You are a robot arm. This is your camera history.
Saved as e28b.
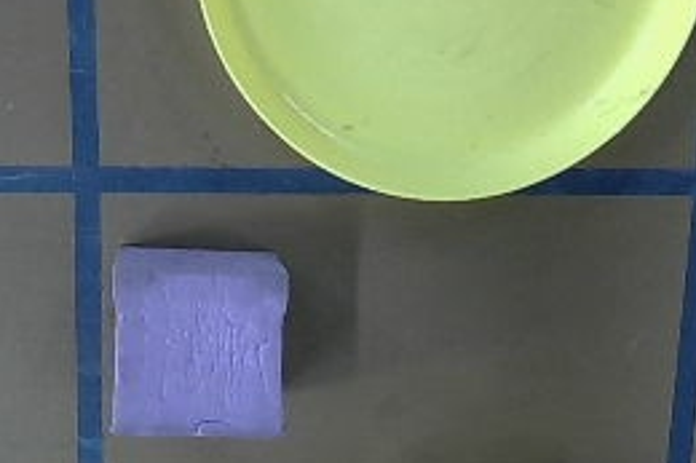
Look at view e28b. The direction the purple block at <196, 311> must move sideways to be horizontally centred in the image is right.
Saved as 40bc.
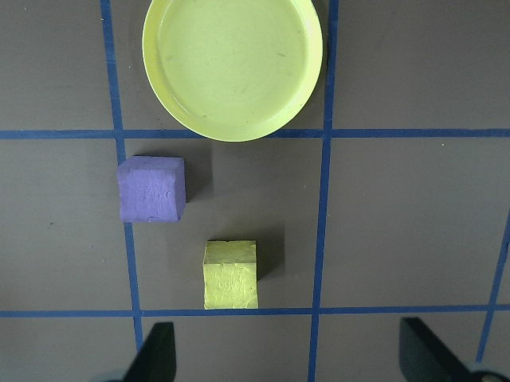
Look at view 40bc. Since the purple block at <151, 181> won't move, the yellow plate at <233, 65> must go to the left in the image to meet it.
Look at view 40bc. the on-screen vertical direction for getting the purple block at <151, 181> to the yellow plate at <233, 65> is up
